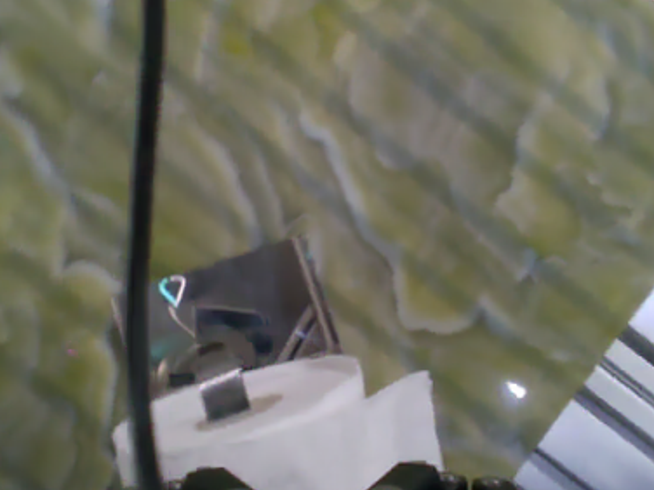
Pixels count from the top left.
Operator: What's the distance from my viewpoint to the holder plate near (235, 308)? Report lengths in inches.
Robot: Approximately 15.5 inches
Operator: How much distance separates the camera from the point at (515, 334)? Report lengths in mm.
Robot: Approximately 408 millimeters
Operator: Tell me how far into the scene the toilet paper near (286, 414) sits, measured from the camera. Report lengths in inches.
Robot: Approximately 10.9 inches
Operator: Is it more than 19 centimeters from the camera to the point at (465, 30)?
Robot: Yes
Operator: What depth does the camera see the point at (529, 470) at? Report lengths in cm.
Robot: Approximately 40.6 centimeters
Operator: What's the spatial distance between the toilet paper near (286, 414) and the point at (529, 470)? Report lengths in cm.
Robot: Approximately 18.6 centimeters
